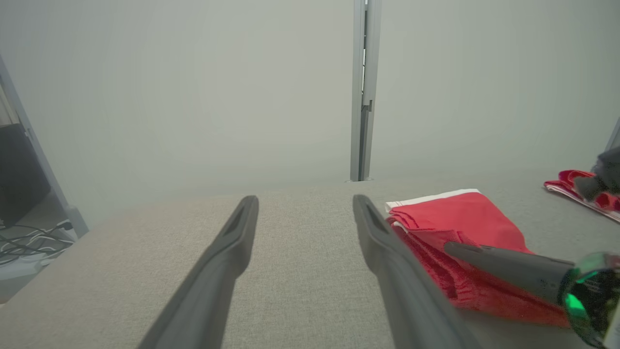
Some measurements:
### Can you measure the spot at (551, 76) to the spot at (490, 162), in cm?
I'd say 32.1 cm.

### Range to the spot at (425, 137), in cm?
About 77.3 cm from the camera.

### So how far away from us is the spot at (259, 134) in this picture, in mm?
The depth is 705 mm.

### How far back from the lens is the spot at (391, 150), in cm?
It's about 78.3 cm away.

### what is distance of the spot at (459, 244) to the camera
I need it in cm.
It's roughly 19.9 cm from the lens.

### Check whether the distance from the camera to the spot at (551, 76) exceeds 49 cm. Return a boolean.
true

